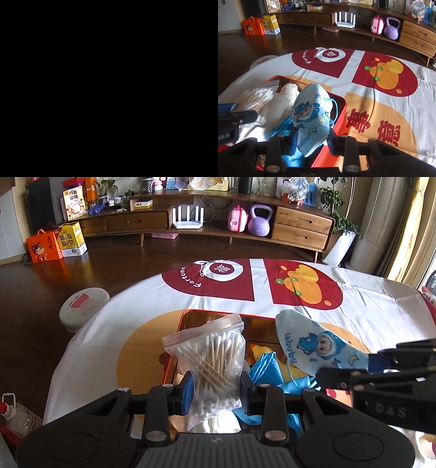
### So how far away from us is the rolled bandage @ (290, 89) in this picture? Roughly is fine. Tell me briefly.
The rolled bandage @ (290, 89) sits about 0.3 m away.

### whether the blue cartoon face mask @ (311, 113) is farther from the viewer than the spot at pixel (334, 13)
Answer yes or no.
no

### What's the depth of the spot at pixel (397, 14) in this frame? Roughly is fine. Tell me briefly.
1.2 m from the camera.

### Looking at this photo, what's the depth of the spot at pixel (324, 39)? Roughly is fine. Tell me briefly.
Somewhere near 1.7 m.

